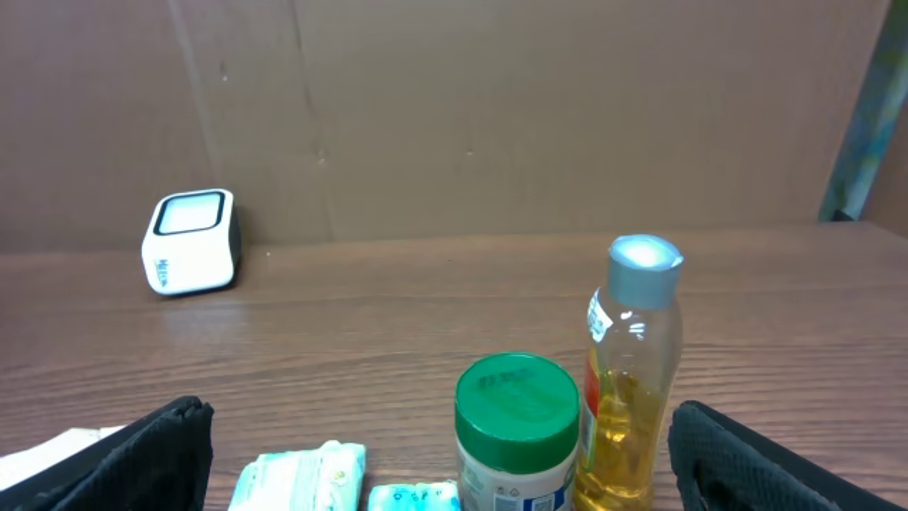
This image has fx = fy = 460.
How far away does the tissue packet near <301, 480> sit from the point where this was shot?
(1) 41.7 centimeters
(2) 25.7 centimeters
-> (2)
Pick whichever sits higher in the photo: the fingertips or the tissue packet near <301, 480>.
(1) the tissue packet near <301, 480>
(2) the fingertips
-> (2)
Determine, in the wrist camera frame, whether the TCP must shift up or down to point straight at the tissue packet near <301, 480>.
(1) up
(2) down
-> (2)
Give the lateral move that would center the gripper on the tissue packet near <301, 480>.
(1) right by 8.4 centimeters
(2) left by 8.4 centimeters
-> (2)
